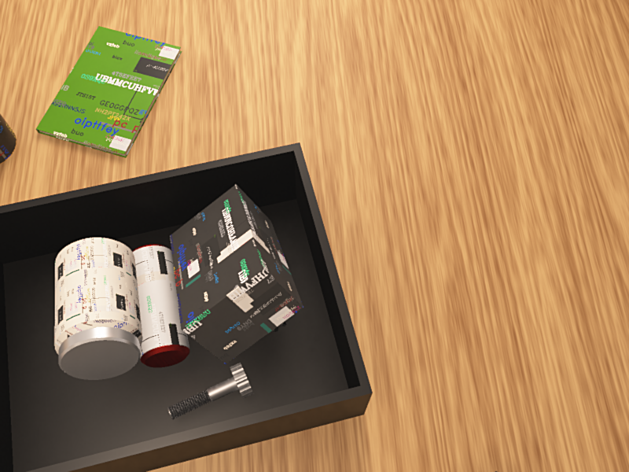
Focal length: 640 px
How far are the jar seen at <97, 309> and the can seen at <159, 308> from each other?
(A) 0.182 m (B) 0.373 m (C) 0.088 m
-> C
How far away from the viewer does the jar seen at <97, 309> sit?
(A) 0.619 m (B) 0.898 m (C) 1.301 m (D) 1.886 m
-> A
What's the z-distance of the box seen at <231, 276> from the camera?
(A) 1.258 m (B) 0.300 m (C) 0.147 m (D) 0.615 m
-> D
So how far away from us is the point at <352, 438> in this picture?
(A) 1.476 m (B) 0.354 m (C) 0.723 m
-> C
